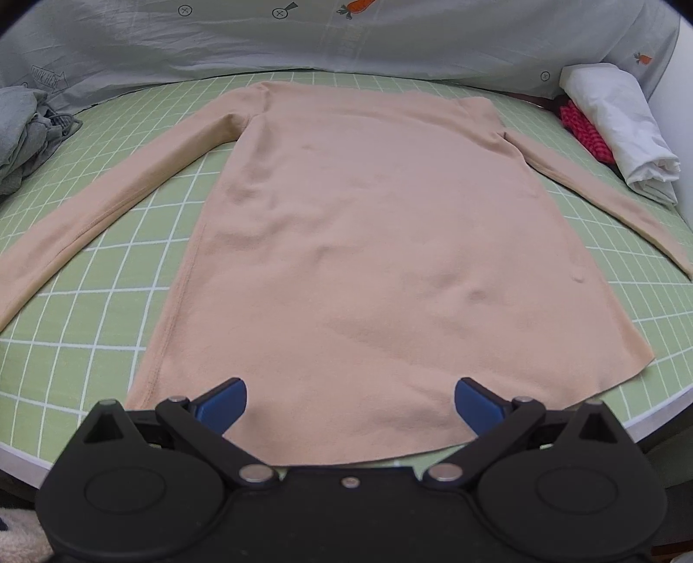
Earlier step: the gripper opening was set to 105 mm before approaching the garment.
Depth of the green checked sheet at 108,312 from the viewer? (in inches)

7.2 in.

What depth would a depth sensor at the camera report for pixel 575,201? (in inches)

13.1 in.

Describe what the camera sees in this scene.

A peach-coloured long-sleeved garment is spread out on a green surface with a white grid pattern. Folded or bunched fabrics lie near the far corners, and a pale cloth with small printed pictures hangs behind. A black gripper with two blue-padded fingers is at the bottom of the view.

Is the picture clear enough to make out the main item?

Yes, it's clear and well lit

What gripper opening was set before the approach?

The gripper opening was set to 105 mm.

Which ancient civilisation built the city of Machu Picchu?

The Inca

